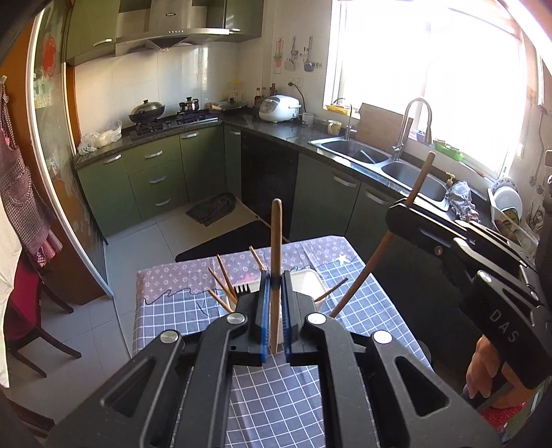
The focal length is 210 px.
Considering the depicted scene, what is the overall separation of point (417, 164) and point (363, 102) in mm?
587

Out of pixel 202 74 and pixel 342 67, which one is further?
pixel 202 74

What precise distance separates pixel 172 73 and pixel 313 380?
2.34 m

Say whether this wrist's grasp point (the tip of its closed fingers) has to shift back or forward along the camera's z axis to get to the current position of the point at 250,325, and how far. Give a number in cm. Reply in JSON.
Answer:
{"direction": "back", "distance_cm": 5.1}

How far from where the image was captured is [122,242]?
151.4 centimetres

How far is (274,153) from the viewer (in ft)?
4.21

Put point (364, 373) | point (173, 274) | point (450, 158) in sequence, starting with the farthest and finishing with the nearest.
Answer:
point (450, 158), point (173, 274), point (364, 373)

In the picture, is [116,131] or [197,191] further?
[197,191]

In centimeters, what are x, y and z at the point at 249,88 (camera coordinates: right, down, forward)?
(-25.0, -141.5, 183.8)

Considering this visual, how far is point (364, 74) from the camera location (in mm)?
1149

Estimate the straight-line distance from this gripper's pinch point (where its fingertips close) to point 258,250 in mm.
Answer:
453

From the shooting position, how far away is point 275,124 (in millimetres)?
1473

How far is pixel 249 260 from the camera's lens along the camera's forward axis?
1.805 ft

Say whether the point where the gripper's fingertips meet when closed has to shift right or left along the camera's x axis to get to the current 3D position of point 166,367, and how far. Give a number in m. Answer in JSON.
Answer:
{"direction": "left", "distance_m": 0.034}

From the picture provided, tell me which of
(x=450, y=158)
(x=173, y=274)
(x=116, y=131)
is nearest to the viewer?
(x=173, y=274)

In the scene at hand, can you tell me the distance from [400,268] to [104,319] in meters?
1.77

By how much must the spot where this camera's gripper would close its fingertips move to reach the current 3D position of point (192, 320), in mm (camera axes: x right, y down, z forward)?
(-177, 170, 272)

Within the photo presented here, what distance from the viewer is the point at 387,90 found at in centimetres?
107.8

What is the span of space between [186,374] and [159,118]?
2.19 metres

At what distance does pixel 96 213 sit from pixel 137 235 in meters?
0.44

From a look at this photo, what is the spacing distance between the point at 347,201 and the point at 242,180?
1.03 metres

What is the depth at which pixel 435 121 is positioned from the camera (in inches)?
36.45

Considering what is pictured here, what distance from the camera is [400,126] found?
1.05m

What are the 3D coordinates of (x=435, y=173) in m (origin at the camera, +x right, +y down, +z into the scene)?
(0.963, -0.316, 0.973)

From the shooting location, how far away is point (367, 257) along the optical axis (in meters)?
1.00

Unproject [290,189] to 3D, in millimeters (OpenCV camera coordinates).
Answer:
(102, -225, 1308)

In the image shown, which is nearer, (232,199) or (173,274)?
(173,274)
